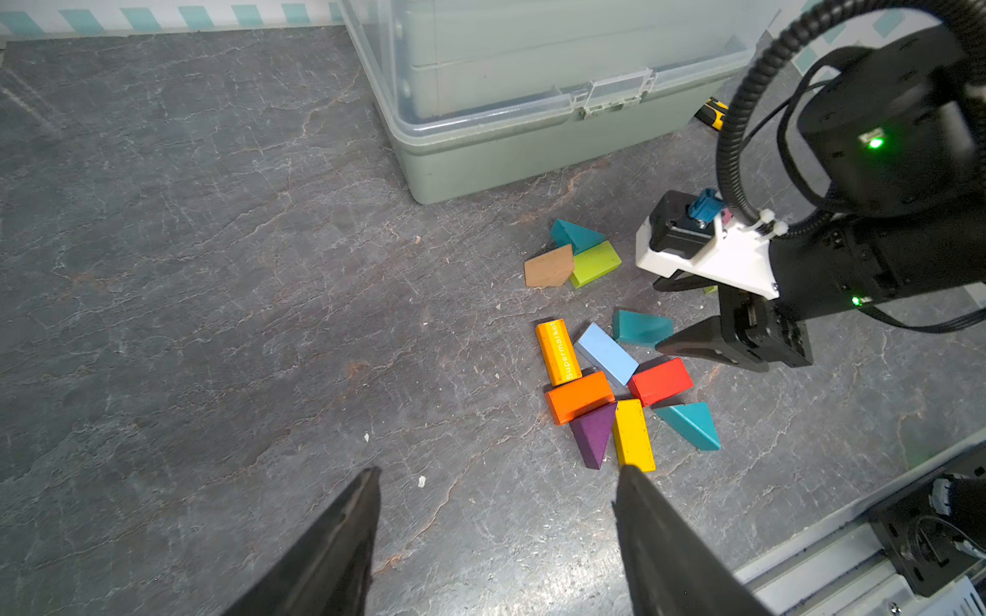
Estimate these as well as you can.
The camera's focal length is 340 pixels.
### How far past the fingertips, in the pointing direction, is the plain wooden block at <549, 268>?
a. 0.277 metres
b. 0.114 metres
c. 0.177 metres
a

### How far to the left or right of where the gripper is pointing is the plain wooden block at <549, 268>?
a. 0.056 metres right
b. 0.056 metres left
a

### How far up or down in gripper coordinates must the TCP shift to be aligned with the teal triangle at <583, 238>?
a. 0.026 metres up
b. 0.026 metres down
b

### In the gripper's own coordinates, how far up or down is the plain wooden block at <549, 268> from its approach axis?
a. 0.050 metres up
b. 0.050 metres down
b

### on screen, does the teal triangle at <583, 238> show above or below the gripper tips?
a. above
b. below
a

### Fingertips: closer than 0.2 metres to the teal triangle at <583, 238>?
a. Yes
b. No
b

